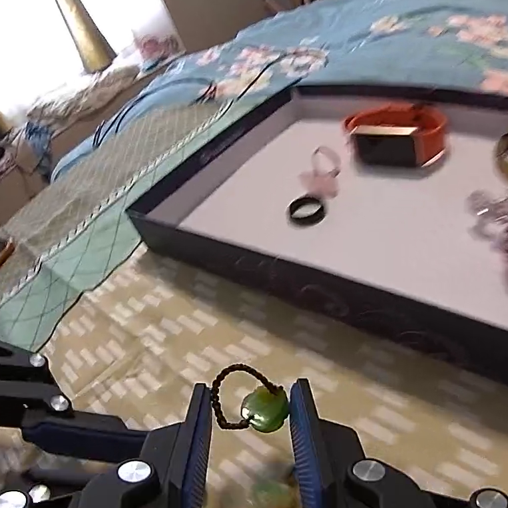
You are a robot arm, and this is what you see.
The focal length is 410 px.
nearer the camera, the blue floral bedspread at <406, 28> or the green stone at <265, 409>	green stone
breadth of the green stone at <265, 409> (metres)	0.015
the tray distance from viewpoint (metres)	0.180
